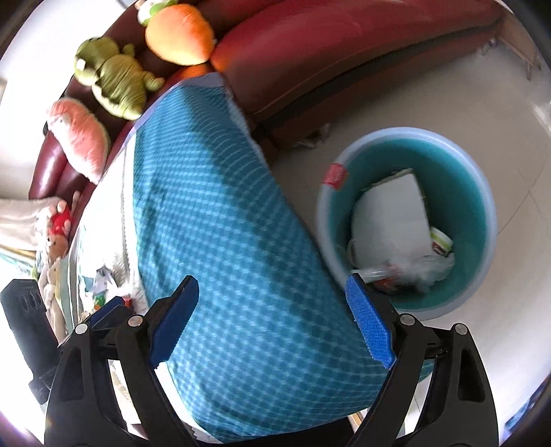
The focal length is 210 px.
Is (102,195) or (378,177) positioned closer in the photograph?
(378,177)

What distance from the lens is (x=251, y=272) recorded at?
0.19 m

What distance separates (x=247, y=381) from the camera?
0.16 m

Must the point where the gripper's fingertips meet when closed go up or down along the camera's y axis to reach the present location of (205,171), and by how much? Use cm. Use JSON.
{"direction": "up", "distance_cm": 10.0}

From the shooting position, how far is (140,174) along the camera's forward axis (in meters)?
0.34

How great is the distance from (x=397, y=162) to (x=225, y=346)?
32.7cm

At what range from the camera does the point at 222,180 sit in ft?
0.77

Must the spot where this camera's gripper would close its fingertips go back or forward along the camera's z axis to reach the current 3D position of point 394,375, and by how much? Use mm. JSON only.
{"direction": "back", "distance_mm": 87}

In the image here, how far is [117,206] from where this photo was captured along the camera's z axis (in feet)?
1.23

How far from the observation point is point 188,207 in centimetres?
25.4

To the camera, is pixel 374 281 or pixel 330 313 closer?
pixel 330 313

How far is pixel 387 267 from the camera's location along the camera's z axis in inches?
8.87

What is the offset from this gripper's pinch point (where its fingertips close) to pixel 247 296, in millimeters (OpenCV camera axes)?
(-24, 32, 57)

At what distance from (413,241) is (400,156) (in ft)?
0.40

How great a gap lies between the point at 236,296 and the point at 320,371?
10.5cm

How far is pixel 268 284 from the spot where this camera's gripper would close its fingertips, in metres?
0.05

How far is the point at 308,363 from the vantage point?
148 mm

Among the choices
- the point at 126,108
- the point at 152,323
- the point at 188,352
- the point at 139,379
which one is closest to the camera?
the point at 139,379

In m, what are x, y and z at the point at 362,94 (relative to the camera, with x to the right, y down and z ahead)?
(0.290, -0.412, 0.547)

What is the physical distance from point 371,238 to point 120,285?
430 millimetres

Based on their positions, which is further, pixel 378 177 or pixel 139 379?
pixel 378 177

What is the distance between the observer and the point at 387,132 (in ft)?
0.74

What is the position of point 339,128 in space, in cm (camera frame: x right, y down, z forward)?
(25.5, -35.6, 72.3)

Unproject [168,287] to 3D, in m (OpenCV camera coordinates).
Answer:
(-0.130, 0.083, 0.234)

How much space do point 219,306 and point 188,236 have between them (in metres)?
0.09

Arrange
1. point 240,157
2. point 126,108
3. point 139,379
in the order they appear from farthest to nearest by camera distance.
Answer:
1. point 126,108
2. point 240,157
3. point 139,379

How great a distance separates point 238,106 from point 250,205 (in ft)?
1.14
